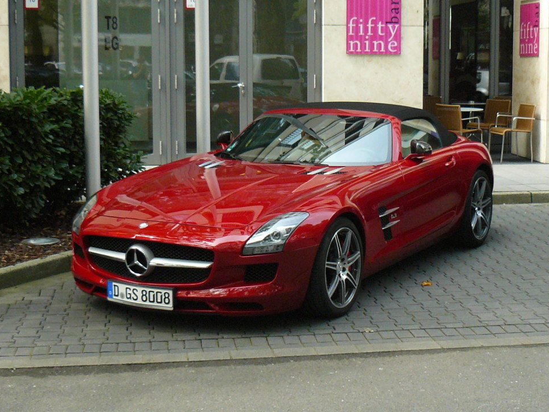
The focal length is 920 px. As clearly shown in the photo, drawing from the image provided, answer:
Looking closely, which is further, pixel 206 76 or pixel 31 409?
pixel 206 76

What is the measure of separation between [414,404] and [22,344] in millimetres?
2554

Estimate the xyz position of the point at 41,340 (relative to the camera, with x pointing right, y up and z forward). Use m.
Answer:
(-1.49, -0.86, 5.93)

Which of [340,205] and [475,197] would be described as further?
[475,197]

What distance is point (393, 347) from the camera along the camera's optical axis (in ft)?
18.9

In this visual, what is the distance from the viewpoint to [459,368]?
17.6ft

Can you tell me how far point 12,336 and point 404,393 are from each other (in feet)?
8.62

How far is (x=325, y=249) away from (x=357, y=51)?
343 inches

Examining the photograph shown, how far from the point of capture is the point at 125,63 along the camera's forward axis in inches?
550

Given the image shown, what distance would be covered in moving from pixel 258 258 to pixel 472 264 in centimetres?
295

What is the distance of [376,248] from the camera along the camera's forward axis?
6814mm

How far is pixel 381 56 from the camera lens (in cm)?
1444

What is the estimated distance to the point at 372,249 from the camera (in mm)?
6756

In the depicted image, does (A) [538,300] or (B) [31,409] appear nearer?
(B) [31,409]

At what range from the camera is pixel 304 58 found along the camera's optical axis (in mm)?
14446

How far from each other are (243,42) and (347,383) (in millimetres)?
9779

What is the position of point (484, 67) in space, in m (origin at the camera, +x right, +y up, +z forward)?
(3.93, 2.59, 17.18)

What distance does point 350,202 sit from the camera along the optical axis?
21.2 feet

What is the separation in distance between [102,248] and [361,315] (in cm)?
186

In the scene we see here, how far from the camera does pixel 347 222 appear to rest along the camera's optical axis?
251 inches

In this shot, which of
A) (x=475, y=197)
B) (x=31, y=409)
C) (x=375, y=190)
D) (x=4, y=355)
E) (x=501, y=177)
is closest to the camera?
(x=31, y=409)

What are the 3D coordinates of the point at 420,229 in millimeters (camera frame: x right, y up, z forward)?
(1194, -189, 7509)

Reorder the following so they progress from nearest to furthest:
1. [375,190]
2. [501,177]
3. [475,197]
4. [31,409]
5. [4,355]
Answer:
[31,409]
[4,355]
[375,190]
[475,197]
[501,177]
